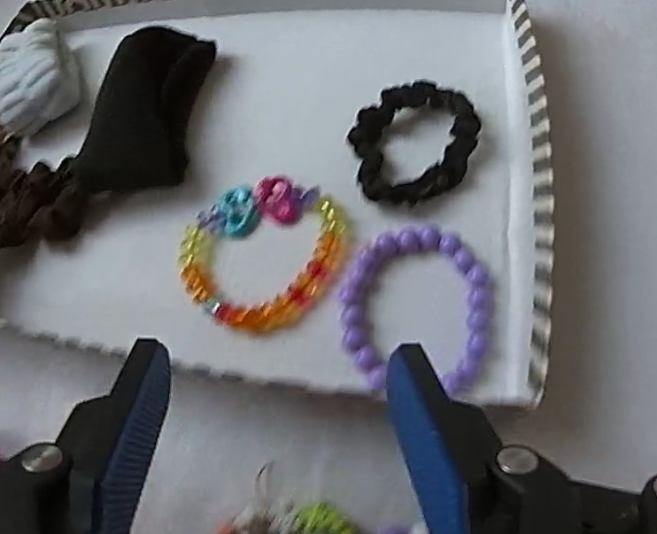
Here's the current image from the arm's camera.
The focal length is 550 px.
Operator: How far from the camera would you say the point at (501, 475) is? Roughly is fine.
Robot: 8 cm.
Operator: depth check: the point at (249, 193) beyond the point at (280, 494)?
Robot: Yes.
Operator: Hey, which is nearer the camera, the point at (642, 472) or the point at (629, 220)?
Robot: The point at (642, 472).
